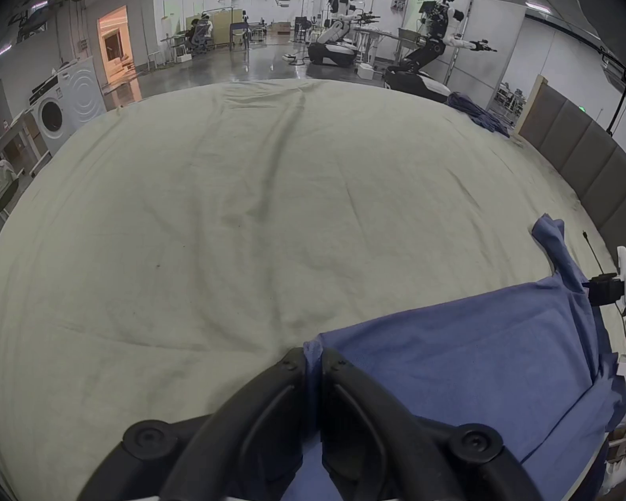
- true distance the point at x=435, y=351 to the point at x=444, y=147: 41.7 centimetres.
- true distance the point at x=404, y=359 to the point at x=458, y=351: 5.2 centimetres.
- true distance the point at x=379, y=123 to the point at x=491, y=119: 72.3 centimetres.
